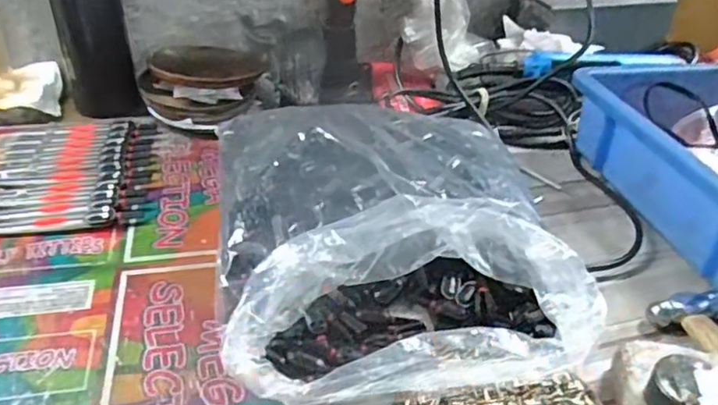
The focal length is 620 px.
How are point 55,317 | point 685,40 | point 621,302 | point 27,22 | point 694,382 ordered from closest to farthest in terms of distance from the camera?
1. point 694,382
2. point 55,317
3. point 621,302
4. point 27,22
5. point 685,40

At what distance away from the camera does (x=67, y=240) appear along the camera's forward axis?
467 mm

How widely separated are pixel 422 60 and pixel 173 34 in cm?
27.1

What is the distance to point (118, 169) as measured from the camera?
1.726 feet

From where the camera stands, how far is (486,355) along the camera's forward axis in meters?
0.37

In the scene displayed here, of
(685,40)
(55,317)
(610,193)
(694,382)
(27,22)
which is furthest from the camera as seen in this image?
(685,40)

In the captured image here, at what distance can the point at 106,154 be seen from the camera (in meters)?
0.55

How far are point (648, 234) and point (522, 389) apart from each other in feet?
0.76

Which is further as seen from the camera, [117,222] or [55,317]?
[117,222]

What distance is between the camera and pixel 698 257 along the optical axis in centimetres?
46.6

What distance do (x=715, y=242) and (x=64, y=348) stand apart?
442 millimetres

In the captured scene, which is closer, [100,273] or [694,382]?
[694,382]

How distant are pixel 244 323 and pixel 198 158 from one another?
0.876 feet

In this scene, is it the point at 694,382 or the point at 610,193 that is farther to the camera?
the point at 610,193

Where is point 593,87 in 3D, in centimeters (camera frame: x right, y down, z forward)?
(20.5, -10.1, 55.2)

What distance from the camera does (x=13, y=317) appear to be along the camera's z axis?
0.40 metres

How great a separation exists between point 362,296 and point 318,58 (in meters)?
0.34

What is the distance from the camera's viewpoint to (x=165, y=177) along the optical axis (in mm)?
545

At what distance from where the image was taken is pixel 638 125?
1.654 ft

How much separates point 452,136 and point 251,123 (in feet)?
0.56

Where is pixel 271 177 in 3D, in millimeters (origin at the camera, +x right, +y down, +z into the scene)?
(-62, -18, 444)

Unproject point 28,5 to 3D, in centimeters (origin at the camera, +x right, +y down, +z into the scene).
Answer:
(-33.7, -20.0, 62.9)

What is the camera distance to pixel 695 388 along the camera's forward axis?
32.5cm
